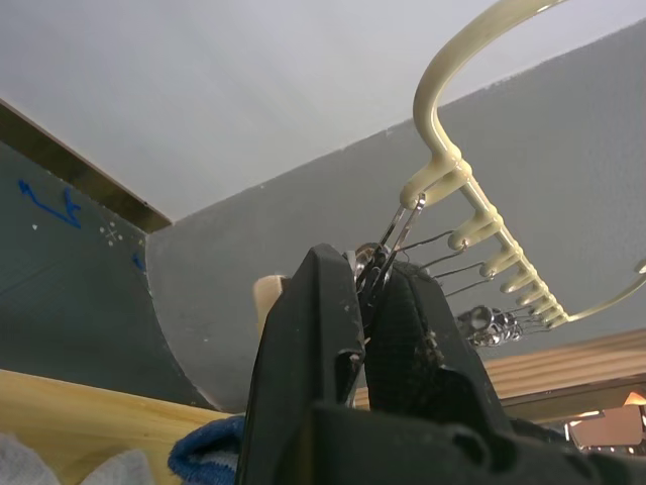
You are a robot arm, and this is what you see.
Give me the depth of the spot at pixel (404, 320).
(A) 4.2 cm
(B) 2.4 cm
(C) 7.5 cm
(C) 7.5 cm

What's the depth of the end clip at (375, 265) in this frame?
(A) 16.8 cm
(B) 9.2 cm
(B) 9.2 cm

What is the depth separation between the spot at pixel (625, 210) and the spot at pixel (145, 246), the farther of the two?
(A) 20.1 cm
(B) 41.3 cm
(B) 41.3 cm

